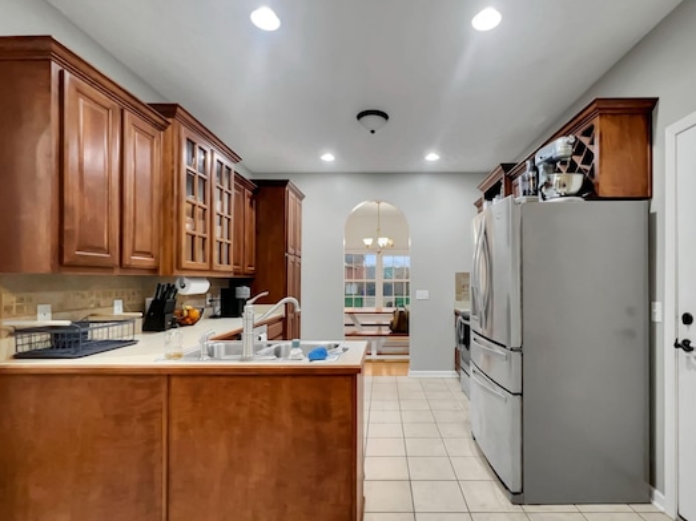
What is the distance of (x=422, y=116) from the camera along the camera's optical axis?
11.2 ft

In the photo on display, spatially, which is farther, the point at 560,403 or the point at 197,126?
the point at 197,126

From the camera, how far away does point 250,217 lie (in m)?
4.52

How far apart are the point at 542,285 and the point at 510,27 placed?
144cm

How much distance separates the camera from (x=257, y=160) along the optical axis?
16.0 feet

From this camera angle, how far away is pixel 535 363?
2207mm

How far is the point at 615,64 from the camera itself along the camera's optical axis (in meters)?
2.51

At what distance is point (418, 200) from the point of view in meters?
5.27

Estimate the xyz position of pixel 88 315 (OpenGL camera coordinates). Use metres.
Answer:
(-1.54, -0.33, -2.49)

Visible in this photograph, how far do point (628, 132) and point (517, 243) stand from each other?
921 mm

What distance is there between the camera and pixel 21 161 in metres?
1.81

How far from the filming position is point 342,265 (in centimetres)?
534

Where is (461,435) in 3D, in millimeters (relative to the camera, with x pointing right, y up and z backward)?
(936, -1442, -3178)

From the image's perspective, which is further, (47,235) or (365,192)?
(365,192)

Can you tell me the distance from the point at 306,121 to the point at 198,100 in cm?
88

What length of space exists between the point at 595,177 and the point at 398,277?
6399 millimetres

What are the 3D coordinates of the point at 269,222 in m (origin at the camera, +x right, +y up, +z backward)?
(-0.89, 0.43, -4.69)

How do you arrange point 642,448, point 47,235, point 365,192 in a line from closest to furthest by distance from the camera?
point 47,235 → point 642,448 → point 365,192

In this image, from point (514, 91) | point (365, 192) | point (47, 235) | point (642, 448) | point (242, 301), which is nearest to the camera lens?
point (47, 235)

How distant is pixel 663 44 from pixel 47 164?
3.10 m

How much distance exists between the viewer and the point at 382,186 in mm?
5306

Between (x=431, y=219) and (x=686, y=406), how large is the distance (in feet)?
11.9

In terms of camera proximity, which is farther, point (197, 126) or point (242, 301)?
point (242, 301)
